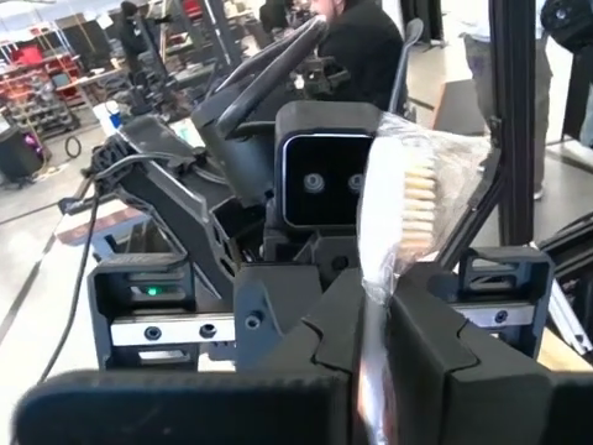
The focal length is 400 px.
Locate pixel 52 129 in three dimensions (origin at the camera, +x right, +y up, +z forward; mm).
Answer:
(-2794, 1074, 4887)

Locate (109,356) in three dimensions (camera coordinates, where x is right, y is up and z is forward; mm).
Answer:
(-68, -49, 152)

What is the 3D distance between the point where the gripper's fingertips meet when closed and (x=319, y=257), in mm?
66

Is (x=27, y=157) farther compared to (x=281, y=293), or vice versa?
(x=27, y=157)

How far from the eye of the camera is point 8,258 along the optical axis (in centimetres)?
342.8

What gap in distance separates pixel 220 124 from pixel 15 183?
5.756 meters

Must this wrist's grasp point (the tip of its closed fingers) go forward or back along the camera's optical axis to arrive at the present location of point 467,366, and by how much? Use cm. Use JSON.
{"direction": "back", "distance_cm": 5.1}

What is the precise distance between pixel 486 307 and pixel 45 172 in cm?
575.4

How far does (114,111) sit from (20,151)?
11.150ft

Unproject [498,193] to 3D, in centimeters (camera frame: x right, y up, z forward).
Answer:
(24.5, 3.5, 46.3)

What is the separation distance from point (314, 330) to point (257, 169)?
0.527 feet

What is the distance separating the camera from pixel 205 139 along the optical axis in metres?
0.230

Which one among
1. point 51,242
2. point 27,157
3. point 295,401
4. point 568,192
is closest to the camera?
point 295,401

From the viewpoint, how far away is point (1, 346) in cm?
240.0

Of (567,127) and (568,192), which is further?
(567,127)

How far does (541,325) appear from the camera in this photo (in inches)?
6.67

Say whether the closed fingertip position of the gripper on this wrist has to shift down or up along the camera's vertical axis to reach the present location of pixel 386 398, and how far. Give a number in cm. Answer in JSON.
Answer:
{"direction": "down", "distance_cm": 2.2}

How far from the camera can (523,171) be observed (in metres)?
0.454

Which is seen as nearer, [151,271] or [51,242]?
[151,271]

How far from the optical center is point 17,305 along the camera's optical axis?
275.0 centimetres

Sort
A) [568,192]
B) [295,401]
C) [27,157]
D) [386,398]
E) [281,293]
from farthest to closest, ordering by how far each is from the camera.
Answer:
[27,157], [568,192], [281,293], [386,398], [295,401]

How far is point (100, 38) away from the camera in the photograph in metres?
4.565

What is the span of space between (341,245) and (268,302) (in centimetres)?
4.4

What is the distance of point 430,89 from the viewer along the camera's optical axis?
4481 mm

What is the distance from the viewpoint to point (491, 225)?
51.9 centimetres

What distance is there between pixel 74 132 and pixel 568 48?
5.467 m

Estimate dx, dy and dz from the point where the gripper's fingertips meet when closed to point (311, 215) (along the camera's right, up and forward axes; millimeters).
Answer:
(-14, 23, 75)
